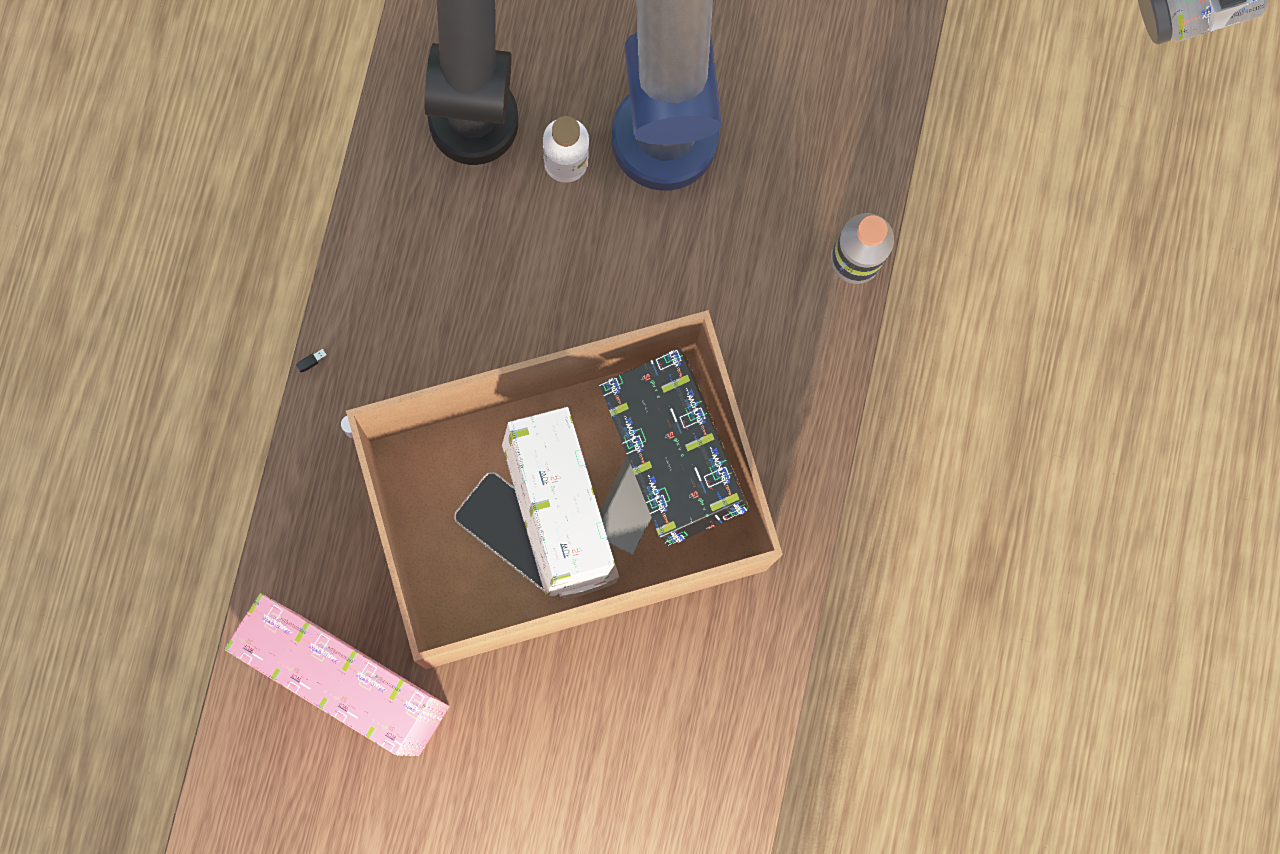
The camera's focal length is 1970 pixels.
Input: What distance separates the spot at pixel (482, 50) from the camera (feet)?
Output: 6.5 feet
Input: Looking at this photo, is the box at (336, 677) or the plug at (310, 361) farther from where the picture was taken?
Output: The plug
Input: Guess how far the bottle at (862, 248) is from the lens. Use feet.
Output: 6.9 feet
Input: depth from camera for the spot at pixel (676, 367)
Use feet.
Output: 6.5 feet
